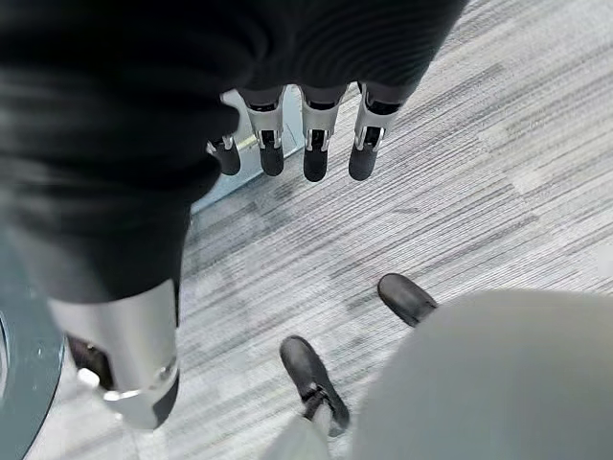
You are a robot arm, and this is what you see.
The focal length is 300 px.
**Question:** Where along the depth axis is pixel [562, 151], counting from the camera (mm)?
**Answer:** 535 millimetres

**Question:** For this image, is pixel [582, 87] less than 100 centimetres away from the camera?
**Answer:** Yes

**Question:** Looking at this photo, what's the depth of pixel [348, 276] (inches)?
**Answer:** 22.9 inches

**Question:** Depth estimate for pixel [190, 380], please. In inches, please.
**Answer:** 24.6 inches

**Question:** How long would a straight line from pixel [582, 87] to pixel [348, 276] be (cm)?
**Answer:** 53.9 centimetres

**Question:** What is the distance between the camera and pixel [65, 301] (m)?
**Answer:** 0.065 metres

